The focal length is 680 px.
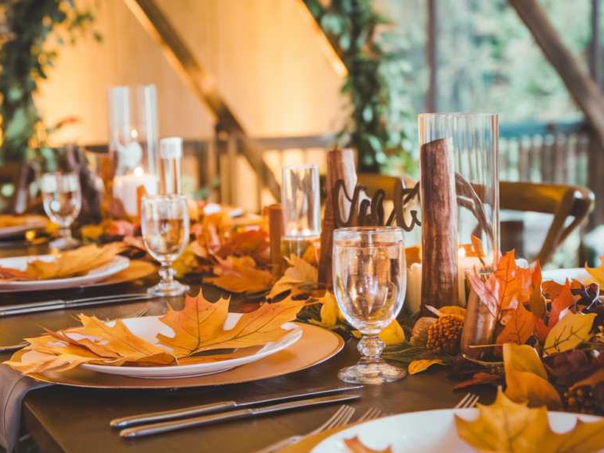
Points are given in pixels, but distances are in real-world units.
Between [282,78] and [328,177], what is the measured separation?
421cm

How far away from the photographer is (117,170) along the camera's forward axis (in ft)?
5.57

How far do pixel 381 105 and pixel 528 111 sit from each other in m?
3.13

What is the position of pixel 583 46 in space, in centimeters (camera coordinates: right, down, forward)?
(246, -157, 599)

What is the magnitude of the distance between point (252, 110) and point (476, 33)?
71.8 inches

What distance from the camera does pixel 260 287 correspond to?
100 centimetres

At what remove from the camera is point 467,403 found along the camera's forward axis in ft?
1.84

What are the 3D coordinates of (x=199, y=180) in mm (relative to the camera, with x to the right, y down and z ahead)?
(-619, -278, 4077)

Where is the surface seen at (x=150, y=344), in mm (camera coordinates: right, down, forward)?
(-145, 113, 648)

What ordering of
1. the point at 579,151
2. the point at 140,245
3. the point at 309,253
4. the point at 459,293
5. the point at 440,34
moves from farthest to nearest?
the point at 440,34, the point at 579,151, the point at 140,245, the point at 309,253, the point at 459,293

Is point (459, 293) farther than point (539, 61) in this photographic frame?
No

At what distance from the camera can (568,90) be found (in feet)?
10.6

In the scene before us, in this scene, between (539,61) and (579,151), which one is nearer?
(579,151)

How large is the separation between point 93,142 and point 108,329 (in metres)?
3.96

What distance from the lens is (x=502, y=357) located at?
0.62 metres

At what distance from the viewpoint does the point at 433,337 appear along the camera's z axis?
0.69m

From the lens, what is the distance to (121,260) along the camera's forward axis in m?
1.21

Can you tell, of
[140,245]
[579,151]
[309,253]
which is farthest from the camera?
[579,151]

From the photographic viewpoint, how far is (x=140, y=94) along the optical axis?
1925 millimetres

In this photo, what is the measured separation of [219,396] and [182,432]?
0.08 m

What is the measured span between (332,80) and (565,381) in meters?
4.55

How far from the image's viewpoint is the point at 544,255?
1.36 m

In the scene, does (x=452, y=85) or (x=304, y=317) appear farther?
(x=452, y=85)
